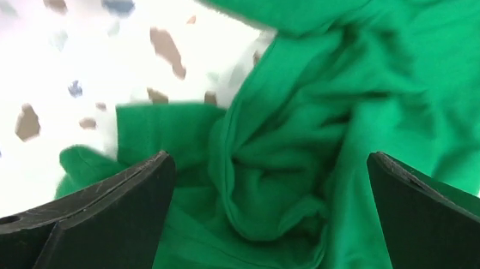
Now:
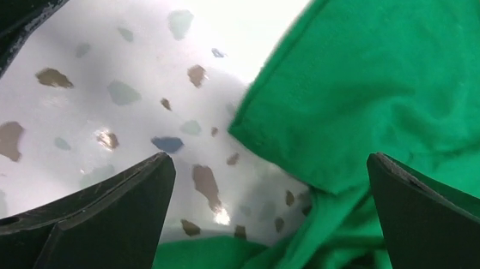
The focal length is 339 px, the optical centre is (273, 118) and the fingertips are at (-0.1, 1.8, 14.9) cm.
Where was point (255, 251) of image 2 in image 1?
[224, 113]
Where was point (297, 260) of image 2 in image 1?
[261, 106]
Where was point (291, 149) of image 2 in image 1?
out of view
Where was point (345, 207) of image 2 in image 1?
[311, 52]
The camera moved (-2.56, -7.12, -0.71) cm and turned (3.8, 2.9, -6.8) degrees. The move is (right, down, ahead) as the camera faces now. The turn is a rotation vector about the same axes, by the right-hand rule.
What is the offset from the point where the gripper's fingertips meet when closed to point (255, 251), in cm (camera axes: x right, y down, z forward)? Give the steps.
In image 1: (224, 113)
Lens distortion: small
Without the rotation = (224, 113) rotated by (-3.8, -2.9, 6.8) degrees = (206, 129)
Parallax in y = 129 - 251 = -122 px
Pixels from centre = 129 - 118 = 11 px
Depth = (focal length × move down - pixels from centre × move ahead) / parallax = (339 × (-7.12) - 11 × (-0.71)) / (-122) = (-2413.68 - (-7.81)) / (-122) = -2405.87 / (-122) = 19.7 cm
Right of the camera = (x - centre x) × depth / focal length = (255 - 273) × 19.7 / 339 = -1.0 cm
Down from the camera = (y - centre y) × depth / focal length = (251 - 118) × 19.7 / 339 = 7.7 cm
Offset = (right, down, depth) - fingertips = (-1.0, 7.7, 19.7) - (-0.1, 1.8, 14.9) = (-0.9, 5.9, 4.8) cm
Between the fingers? no
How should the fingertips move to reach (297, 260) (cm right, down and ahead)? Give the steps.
In image 1: (261, 106)
Lens distortion: small
Without the rotation = (261, 106) rotated by (-3.8, -2.9, 6.8) degrees = (244, 126)
Parallax in y = 126 - 260 = -134 px
Pixels from centre = 126 - 118 = 8 px
Depth = (focal length × move down - pixels from centre × move ahead) / parallax = (339 × (-7.12) - 8 × (-0.71)) / (-134) = (-2413.68 - (-5.68)) / (-134) = -2408 / (-134) = 18.0 cm
Right of the camera = (x - centre x) × depth / focal length = (297 - 273) × 18.0 / 339 = 1.3 cm
Down from the camera = (y - centre y) × depth / focal length = (260 - 118) × 18.0 / 339 = 7.5 cm
Offset = (right, down, depth) - fingertips = (1.3, 7.5, 18.0) - (-0.1, 1.8, 14.9) = (1.4, 5.7, 3.1) cm
Between the fingers? no
